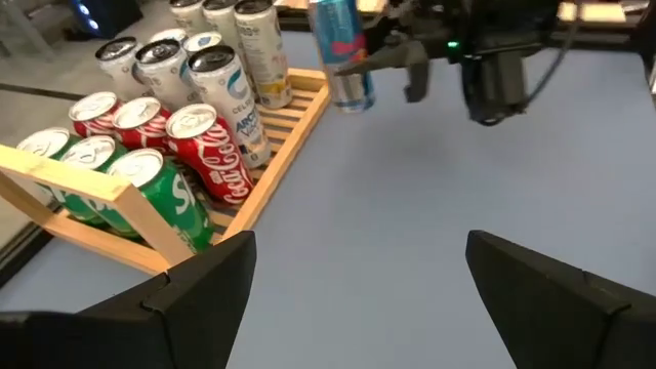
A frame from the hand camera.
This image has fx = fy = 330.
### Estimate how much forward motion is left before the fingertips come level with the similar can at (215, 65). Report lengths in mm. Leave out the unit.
269

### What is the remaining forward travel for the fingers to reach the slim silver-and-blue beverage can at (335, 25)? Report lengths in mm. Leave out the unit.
258

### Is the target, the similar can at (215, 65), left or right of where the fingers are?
left

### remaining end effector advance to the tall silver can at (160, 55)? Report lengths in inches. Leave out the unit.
11.7

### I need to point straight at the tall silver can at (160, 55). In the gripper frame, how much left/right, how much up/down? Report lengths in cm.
left by 20.0, up by 6.7

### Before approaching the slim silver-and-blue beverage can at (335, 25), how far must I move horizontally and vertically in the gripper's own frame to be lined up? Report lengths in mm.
left by 6, up by 93

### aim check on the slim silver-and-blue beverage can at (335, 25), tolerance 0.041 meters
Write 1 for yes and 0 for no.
0

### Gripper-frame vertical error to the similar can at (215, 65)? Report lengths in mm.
up by 57

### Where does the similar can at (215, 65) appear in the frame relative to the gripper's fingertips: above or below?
above

